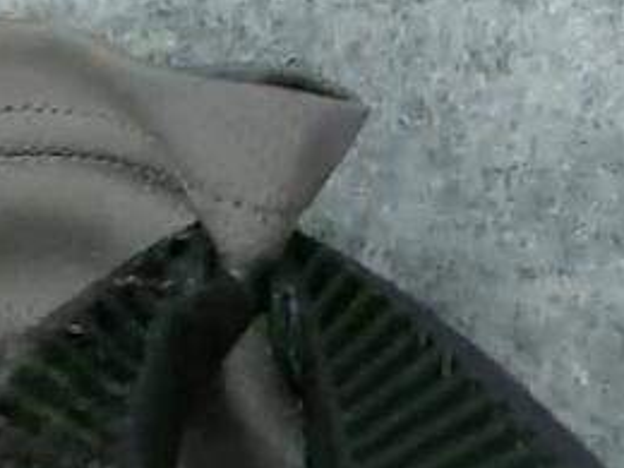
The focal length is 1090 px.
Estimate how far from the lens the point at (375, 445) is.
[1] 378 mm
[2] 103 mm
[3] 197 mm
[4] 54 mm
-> [2]
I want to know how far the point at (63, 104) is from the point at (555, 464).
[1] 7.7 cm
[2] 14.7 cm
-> [1]
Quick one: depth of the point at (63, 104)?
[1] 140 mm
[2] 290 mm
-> [1]
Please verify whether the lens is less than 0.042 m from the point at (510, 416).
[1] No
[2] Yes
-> [1]
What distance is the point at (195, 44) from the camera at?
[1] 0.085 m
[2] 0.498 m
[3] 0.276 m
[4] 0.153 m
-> [4]
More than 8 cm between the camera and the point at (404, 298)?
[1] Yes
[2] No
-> [1]
